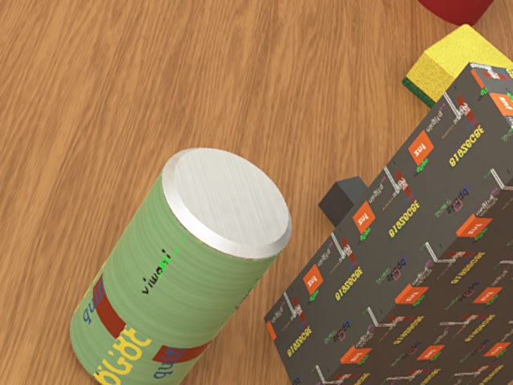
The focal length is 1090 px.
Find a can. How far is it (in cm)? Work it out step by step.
Pixel: (179, 269)
Opposite edges: (119, 238), (235, 310)
Apparent size = √((235 - 119)² + (310 - 238)²) = 137 px
True size ≈ 6.4 cm
Distance from the camera = focal length × true size / apparent size = 1090 × 6.4 / 137 = 50.9 cm
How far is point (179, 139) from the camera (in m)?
0.705
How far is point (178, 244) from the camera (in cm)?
47.5
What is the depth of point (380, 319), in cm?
54.7
